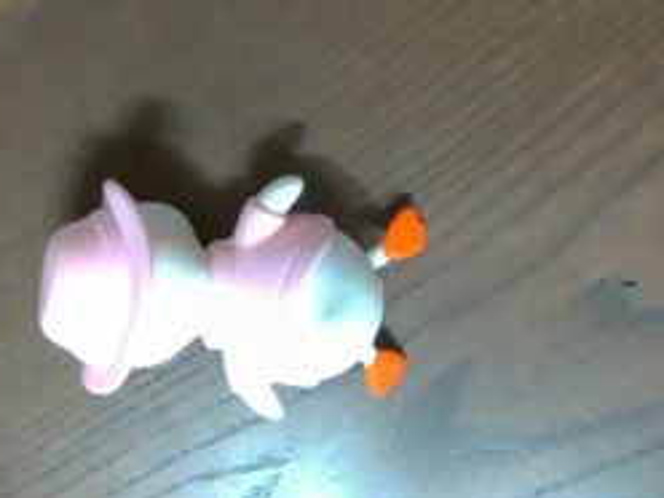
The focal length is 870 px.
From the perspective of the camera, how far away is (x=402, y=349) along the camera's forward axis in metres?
0.31

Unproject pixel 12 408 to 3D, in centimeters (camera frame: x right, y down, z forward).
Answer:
(-11.6, 5.7, 31.2)

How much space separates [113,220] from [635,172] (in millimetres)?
174

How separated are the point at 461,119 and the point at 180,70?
0.10 metres

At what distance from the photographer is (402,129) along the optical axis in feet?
0.97

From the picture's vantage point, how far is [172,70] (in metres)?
0.29

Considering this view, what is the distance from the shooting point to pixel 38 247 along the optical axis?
0.989 feet

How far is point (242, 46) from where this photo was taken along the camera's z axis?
290 mm

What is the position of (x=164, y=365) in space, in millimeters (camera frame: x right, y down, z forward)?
(-60, 41, 309)

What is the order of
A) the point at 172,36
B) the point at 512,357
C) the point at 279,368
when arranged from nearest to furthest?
the point at 279,368
the point at 172,36
the point at 512,357

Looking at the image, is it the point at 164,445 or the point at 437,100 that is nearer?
the point at 437,100

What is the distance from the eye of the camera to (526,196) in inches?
11.79

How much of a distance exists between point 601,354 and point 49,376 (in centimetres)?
19.5

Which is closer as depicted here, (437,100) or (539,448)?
(437,100)

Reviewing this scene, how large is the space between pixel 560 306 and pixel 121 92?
0.17 m

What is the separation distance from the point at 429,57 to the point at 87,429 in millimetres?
179

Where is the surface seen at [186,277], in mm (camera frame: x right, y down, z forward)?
(-44, 8, 262)

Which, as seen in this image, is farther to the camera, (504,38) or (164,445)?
(164,445)

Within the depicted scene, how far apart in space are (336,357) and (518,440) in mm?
88

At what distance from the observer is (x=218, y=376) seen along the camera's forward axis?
0.31 m

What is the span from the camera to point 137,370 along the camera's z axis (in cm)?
31.0

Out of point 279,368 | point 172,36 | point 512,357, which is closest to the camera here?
point 279,368

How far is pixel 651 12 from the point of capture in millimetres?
289
